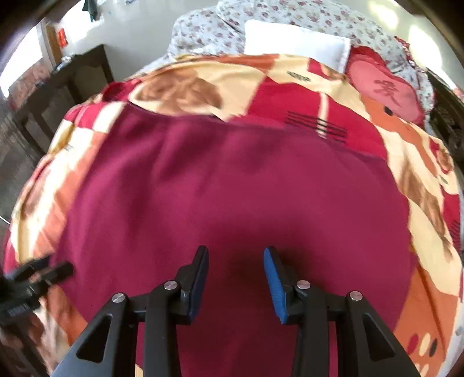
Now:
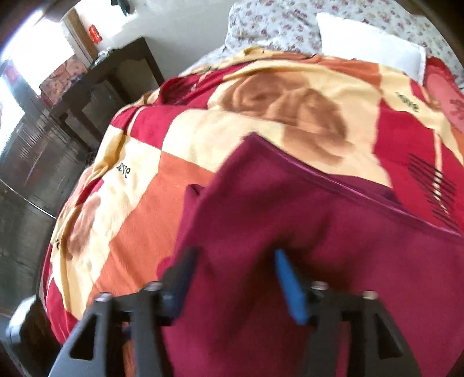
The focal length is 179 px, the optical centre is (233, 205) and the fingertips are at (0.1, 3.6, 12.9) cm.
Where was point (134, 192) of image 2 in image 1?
[74, 161]
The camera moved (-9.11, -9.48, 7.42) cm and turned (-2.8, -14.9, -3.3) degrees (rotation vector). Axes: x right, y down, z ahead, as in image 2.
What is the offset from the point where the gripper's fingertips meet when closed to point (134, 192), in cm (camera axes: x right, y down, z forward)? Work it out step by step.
Same point in image 1: (74, 161)
Lens distortion: too large to triangulate
Estimated depth ≈ 21.9 cm
Right of the camera ≈ -13.5 cm
Down from the camera ≈ -1.8 cm
Offset = (right, down, depth) - fingertips = (-13.5, -1.8, 21.9) - (0.1, 3.6, 12.9) = (-13.6, -5.4, 9.0) cm
Between the fingers? no
